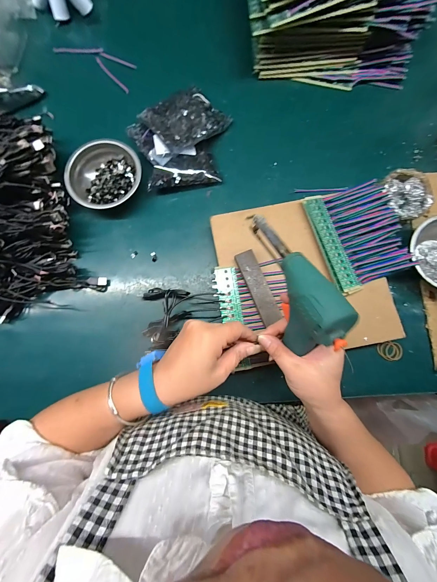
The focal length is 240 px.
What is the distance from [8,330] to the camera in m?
0.417

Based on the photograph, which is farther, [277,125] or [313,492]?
[277,125]

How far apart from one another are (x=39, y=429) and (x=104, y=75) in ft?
2.124

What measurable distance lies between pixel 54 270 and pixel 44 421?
219mm

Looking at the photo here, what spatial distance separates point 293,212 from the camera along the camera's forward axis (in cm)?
40.2

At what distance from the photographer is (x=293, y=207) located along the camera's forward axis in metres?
0.403

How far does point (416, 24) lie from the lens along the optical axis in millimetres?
407

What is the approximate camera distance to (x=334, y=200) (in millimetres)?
401

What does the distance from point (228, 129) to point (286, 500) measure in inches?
22.42

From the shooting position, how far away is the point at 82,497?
0.650 feet

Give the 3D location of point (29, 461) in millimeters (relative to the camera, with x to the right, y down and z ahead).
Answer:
(-198, 179, 251)

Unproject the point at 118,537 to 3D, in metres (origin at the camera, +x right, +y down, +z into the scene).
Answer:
(-0.075, 0.185, 0.179)

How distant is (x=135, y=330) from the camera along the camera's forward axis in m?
0.414

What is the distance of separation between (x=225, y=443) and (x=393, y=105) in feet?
2.194

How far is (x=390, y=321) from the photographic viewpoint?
0.372 meters

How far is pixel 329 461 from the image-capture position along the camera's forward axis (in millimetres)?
264

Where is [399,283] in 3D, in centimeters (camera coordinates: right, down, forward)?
(32.1, -1.3, 42.6)

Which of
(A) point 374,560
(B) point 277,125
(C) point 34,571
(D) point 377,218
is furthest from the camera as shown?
(B) point 277,125

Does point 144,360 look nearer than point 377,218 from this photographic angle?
Yes

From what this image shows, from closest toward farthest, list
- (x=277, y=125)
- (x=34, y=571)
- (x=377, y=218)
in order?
(x=34, y=571)
(x=377, y=218)
(x=277, y=125)

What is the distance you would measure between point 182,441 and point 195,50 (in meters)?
0.696

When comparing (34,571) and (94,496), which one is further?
(94,496)

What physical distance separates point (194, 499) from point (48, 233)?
1.371ft
